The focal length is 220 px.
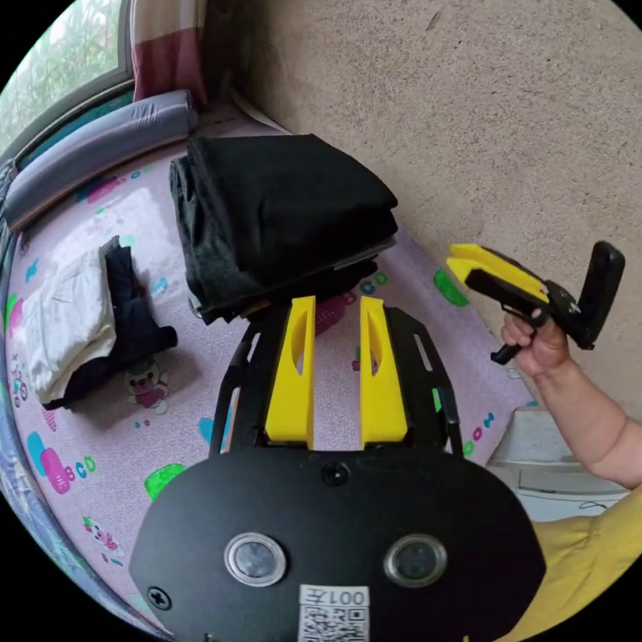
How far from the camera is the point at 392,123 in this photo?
33.1 centimetres

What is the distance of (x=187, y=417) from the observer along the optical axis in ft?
1.021

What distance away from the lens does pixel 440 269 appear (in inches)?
17.59

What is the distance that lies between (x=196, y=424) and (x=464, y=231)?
579 millimetres

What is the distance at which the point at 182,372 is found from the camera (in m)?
0.335

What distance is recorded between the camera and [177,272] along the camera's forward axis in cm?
39.0

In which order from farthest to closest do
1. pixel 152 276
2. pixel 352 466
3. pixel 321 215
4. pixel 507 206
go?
1. pixel 152 276
2. pixel 507 206
3. pixel 321 215
4. pixel 352 466

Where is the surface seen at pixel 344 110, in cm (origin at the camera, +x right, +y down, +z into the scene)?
(4.0, -49.6, 38.7)

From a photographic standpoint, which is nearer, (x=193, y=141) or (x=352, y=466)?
(x=352, y=466)

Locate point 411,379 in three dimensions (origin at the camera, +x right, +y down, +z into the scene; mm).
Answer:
(33, 22, 78)

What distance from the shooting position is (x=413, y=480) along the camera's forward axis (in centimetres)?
4.5

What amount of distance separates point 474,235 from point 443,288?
0.149 metres

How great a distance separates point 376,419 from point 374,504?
0.094ft

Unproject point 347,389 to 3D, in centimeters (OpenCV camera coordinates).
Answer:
(4.5, 12.1, 38.4)

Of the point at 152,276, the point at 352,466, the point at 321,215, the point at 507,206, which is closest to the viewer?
the point at 352,466

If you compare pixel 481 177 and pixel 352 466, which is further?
pixel 481 177

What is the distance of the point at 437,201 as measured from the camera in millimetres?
361

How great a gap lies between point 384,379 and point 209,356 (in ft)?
1.145

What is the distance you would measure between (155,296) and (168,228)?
170 millimetres

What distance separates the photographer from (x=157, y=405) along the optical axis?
30.4 cm

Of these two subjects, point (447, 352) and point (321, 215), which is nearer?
point (321, 215)

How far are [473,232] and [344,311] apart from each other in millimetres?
295

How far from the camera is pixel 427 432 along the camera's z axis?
61 mm
